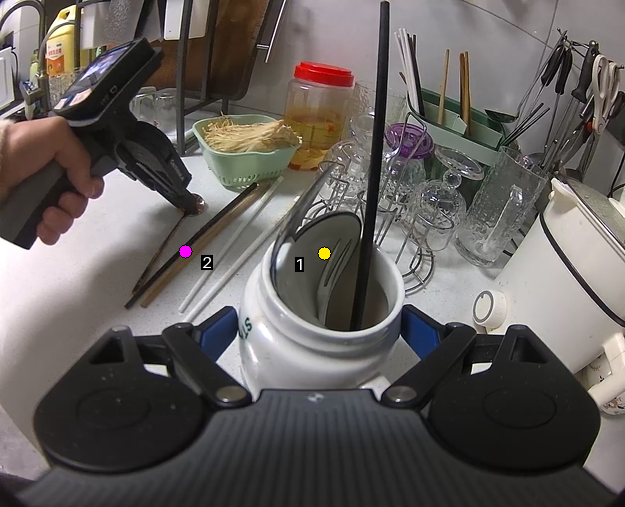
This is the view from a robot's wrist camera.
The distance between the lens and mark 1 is 12.9 cm.
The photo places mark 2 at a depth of 28.0 cm.
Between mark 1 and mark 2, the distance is 20.7 cm.
